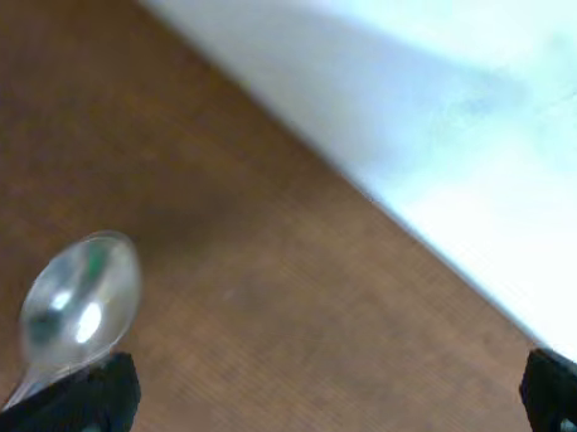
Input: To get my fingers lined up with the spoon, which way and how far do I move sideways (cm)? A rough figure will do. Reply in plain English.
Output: To be in line with the spoon, the fingertips should slide 7 centimeters left.
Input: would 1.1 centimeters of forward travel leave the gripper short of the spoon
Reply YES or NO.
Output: YES
